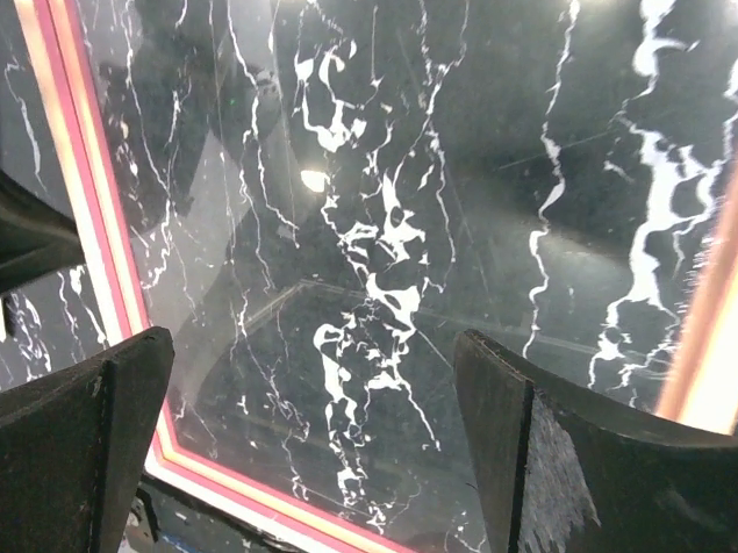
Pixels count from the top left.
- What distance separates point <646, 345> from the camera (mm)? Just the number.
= 201
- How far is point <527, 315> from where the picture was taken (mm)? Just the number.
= 218
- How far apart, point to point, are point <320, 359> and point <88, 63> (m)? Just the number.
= 0.206
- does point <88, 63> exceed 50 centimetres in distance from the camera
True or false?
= false
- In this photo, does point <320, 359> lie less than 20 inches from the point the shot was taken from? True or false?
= true
